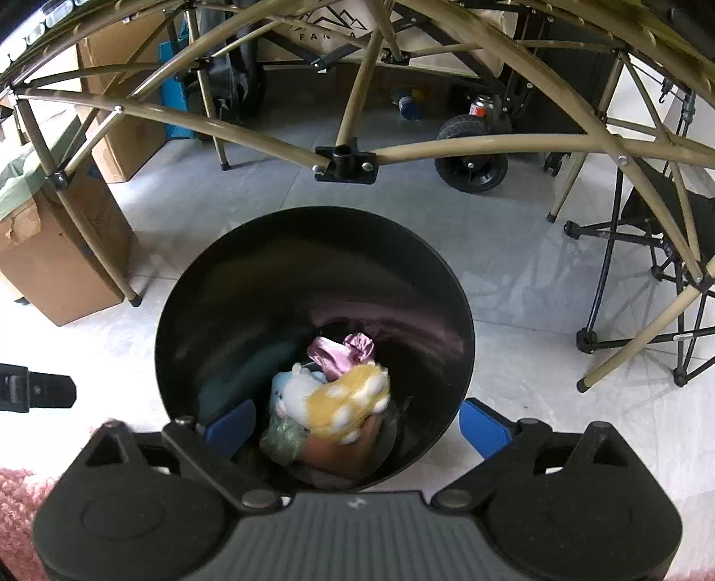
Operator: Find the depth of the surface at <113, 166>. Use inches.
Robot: About 27 inches.
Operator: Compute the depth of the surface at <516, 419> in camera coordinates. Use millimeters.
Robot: Approximately 448 millimeters.
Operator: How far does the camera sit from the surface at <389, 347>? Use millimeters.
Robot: About 389 millimeters from the camera.
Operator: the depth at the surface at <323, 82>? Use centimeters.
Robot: Approximately 102 centimeters.
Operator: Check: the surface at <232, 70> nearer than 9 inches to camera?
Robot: no
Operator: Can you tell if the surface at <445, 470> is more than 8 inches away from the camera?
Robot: yes
